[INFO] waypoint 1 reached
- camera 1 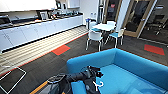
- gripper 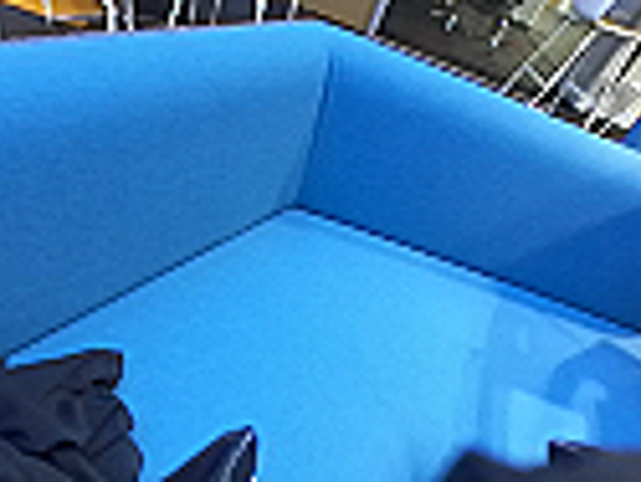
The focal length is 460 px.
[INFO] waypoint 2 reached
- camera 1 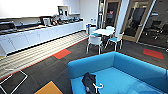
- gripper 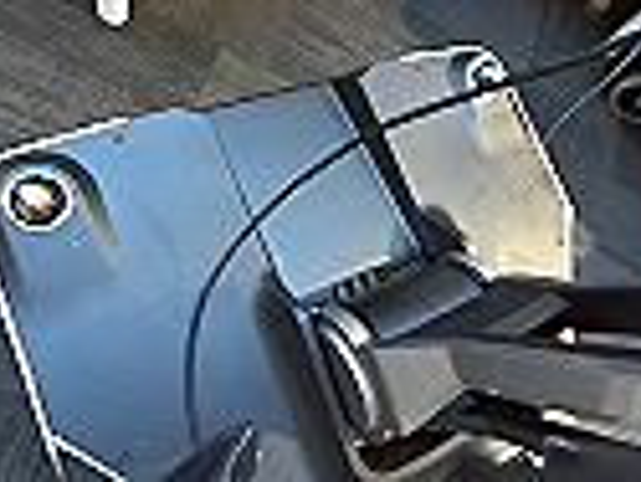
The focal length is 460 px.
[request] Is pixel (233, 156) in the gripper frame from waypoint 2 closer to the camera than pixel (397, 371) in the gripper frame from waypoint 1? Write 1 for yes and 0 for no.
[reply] 1
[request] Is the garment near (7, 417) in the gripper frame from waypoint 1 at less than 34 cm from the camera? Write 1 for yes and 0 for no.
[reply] 0
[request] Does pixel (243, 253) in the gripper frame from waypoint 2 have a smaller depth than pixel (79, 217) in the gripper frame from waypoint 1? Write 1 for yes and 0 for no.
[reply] 1
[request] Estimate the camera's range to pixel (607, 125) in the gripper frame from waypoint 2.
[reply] 109.6 cm
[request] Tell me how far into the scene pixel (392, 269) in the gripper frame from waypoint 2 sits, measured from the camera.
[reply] 53.6 cm
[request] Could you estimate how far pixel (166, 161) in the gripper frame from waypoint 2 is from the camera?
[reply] 45.0 cm
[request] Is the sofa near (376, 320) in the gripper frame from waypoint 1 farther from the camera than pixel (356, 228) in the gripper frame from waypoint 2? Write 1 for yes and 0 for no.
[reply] 1
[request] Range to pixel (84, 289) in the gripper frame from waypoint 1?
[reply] 58.1 cm
